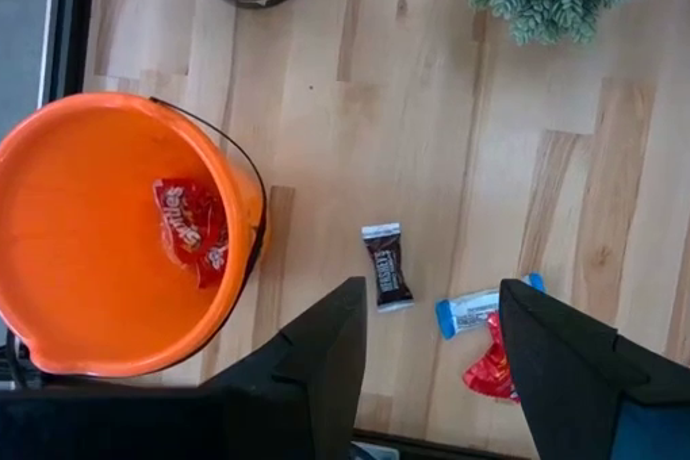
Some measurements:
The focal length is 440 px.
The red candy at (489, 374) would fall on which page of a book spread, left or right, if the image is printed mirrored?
Left.

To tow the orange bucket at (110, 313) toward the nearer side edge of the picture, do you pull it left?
Yes.

